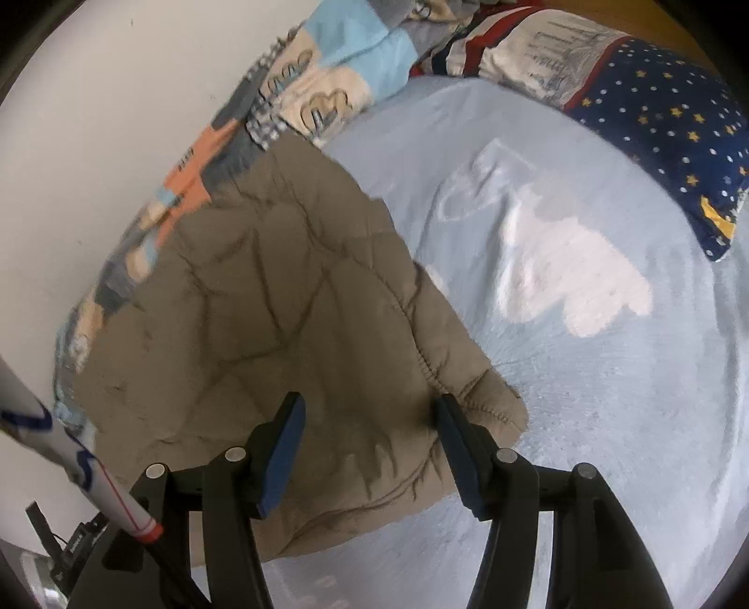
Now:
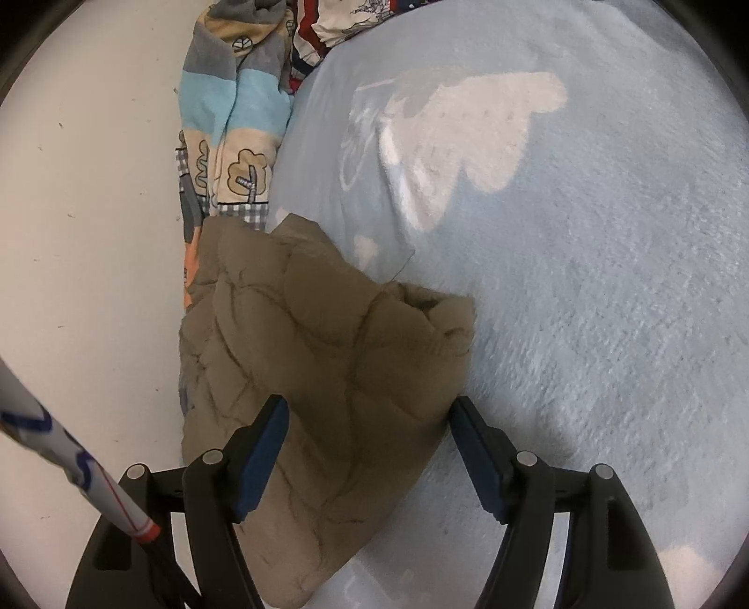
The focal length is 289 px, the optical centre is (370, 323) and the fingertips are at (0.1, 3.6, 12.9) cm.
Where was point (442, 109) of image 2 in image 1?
[568, 238]
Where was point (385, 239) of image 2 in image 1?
[461, 293]
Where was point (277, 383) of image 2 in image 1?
[341, 376]
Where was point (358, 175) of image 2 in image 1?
[464, 220]
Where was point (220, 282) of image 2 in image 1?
[284, 211]
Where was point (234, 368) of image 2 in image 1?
[266, 322]
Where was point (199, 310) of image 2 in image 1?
[225, 218]
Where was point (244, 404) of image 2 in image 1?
[264, 369]
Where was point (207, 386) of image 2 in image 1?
[202, 313]
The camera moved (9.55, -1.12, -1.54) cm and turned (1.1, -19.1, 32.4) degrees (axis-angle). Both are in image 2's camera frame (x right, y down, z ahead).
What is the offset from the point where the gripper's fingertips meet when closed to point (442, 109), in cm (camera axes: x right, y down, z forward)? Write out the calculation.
In image 1: (568, 238)
Lens distortion: too large to triangulate
Estimated depth ≈ 14.1 cm
Right of the camera ≈ 4.6 cm
Down from the camera ≈ -13.5 cm
Offset = (right, down, depth) - fingertips = (4.6, -13.5, 14.1) - (0.1, 3.6, 12.9) = (4.5, -17.1, 1.2) cm
Between the fingers? no
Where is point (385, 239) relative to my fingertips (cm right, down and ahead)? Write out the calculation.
In image 1: (461, 293)
Lens distortion: small
Without the rotation = (461, 293) rotated by (-1.1, 19.1, -32.4) degrees = (541, 213)
Disparity in x = 541 - 385 = 156 px
Pixels from centre = 541 - 370 = 171 px
Depth = (focal length * move right - pixels from centre * move ahead) / disparity = (289 * 9.55 - 171 * (-1.54)) / 156 = (2759.95 - (-263.34)) / 156 = 3023.29 / 156 = 19.4 cm
Right of the camera ≈ 1.0 cm
Down from the camera ≈ -5.8 cm
Offset = (right, down, depth) - fingertips = (1.0, -5.8, 19.4) - (0.1, 3.6, 12.9) = (0.9, -9.4, 6.5) cm
Between the fingers? no
